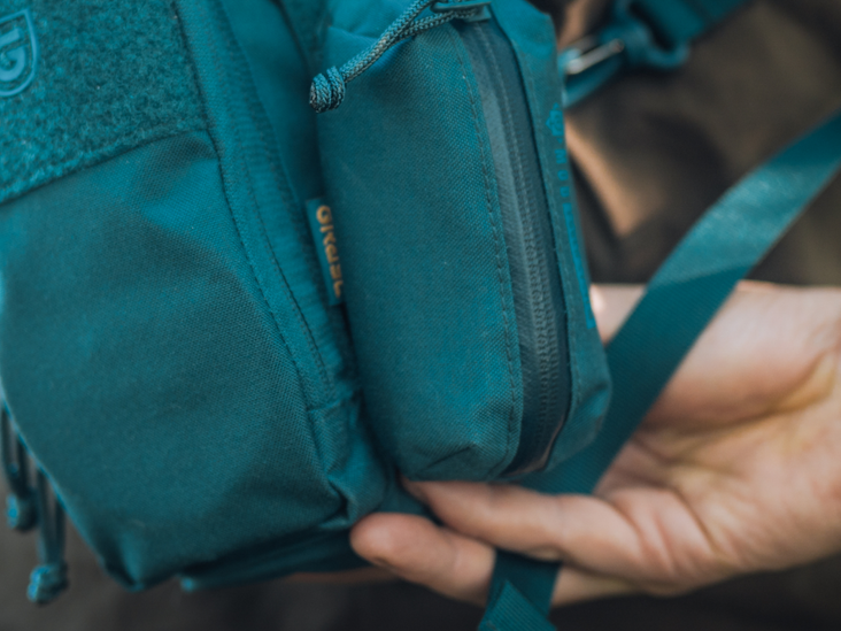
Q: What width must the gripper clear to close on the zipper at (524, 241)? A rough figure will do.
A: 13 millimetres
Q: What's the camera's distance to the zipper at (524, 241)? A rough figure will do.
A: 325 millimetres
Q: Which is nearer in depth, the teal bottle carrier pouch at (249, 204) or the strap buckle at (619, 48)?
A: the teal bottle carrier pouch
